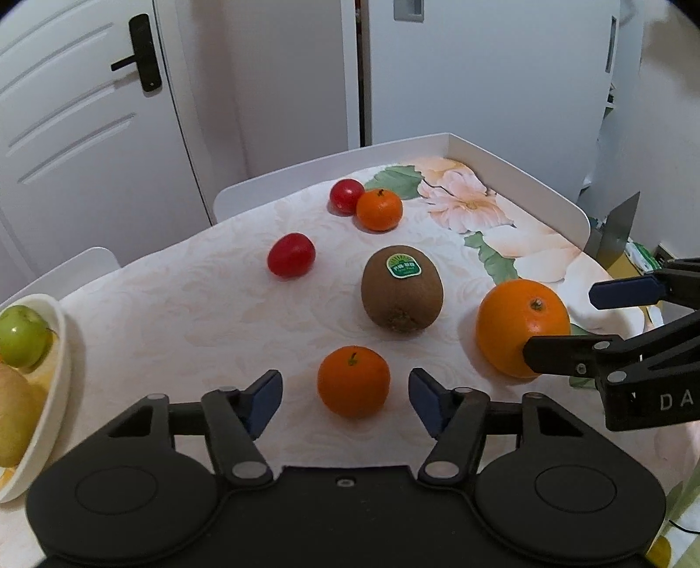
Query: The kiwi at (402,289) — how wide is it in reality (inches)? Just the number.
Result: 1.9
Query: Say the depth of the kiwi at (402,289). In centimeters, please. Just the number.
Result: 17.8
